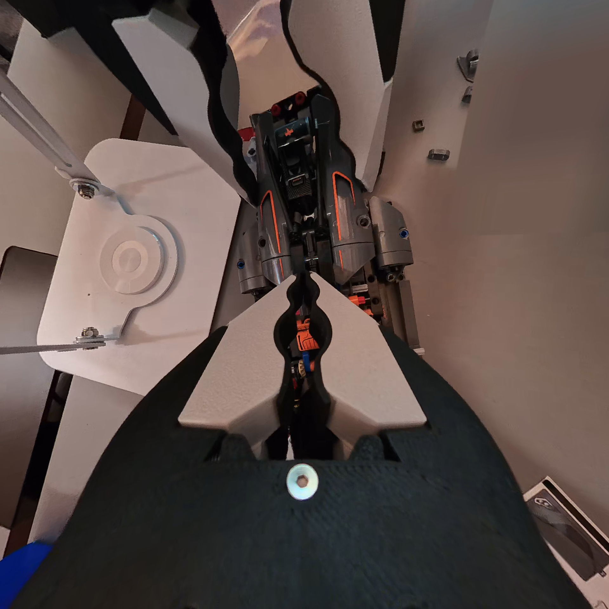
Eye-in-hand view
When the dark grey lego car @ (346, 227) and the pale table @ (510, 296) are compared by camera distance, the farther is the pale table.
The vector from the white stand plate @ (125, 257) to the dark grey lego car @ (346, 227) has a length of 20.2 centimetres.
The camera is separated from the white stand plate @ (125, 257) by 22.8 centimetres.
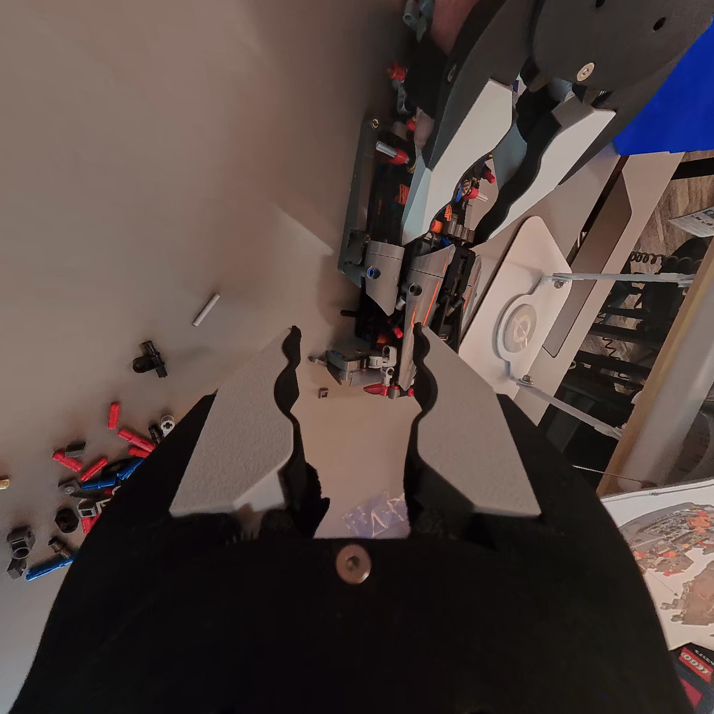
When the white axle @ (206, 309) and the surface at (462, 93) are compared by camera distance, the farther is the white axle @ (206, 309).
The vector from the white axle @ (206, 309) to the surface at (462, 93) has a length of 17.2 centimetres.
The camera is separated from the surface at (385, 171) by 21.5 centimetres.
